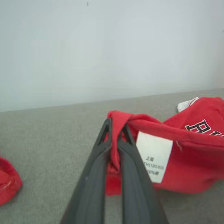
> Who is nearer to the camera, the spot at pixel (x=26, y=177) or the spot at pixel (x=177, y=106)?
The spot at pixel (x=26, y=177)
> Which sits in front relative to the camera, the spot at pixel (x=31, y=166) or the spot at pixel (x=86, y=132)?
The spot at pixel (x=31, y=166)
> How far off is the spot at pixel (x=86, y=132) from the spot at pixel (x=111, y=65)? Roughly is fine. Write numbers in words.
Twelve inches
> Distance from camera to the spot at pixel (x=66, y=69) minus distance to the spot at pixel (x=5, y=199): what is it? Roughly is fine. Write numbers in words.
Twelve inches
> Would you say the spot at pixel (x=111, y=65) lies more than 30 inches from where the camera is?
No
